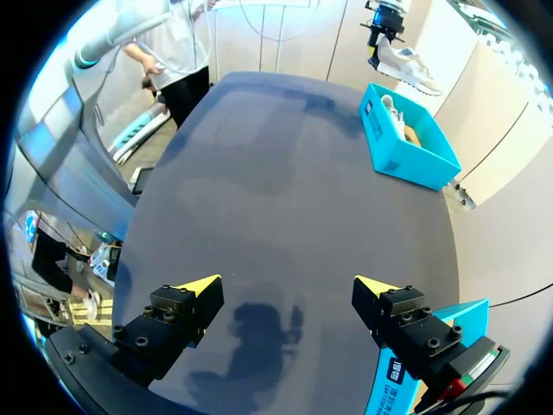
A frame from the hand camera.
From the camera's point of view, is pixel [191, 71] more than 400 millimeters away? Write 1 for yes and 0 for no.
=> 1
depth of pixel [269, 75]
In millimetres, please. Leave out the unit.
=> 709
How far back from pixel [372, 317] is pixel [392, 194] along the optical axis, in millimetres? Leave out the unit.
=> 380
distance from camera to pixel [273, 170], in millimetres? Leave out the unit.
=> 446
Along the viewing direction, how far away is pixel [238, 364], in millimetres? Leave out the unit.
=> 251
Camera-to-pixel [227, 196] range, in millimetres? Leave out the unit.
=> 402
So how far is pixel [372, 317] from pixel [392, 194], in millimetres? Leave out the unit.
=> 469
